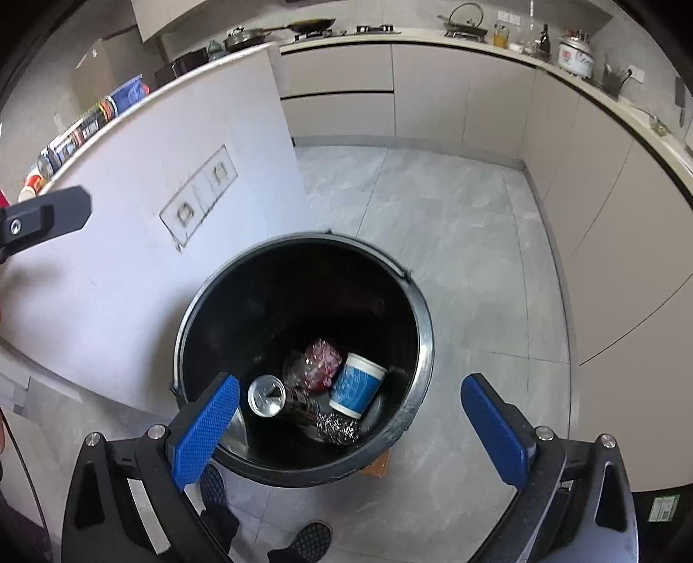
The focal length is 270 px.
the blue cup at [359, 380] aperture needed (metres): 0.061
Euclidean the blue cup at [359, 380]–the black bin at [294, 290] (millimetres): 158
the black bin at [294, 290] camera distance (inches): 13.1
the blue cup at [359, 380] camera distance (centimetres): 37.2
